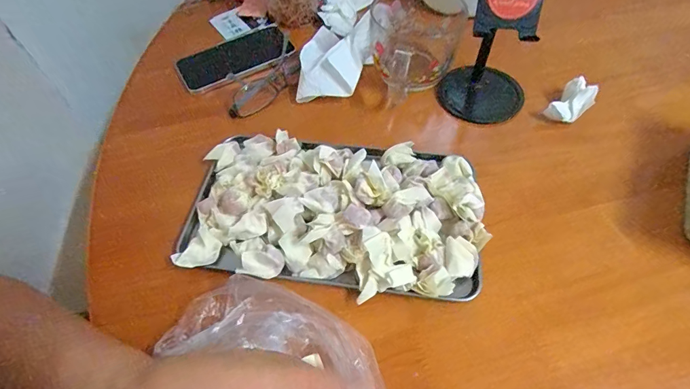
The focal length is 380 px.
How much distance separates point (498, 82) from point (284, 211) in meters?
0.305

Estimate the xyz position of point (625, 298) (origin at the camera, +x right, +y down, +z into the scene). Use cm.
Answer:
(23.0, 8.5, 31.4)

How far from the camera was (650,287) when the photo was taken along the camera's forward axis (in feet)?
1.049

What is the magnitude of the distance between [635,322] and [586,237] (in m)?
0.079

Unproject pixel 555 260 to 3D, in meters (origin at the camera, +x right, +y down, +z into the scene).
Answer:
(0.187, 0.059, 0.338)

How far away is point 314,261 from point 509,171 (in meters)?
0.227

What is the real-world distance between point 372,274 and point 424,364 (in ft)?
0.254

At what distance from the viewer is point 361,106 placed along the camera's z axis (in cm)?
45.2

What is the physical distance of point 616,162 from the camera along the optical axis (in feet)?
1.302

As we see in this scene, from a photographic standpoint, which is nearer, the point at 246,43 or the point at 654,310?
the point at 654,310

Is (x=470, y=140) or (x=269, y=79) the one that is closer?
(x=470, y=140)

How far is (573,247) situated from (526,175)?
86 mm

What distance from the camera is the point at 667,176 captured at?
379mm

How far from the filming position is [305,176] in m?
0.351

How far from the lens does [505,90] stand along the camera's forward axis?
0.453 meters

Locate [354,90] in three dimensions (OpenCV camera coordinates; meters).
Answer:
(0.011, -0.122, 0.446)

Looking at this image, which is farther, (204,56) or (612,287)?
(204,56)

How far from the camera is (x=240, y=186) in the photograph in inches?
14.29

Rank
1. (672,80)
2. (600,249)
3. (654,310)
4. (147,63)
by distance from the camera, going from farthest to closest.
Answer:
(147,63), (672,80), (600,249), (654,310)

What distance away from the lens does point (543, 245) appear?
347mm

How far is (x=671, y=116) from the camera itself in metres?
0.427

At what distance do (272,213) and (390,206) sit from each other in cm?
10.4

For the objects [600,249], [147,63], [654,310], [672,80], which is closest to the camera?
[654,310]
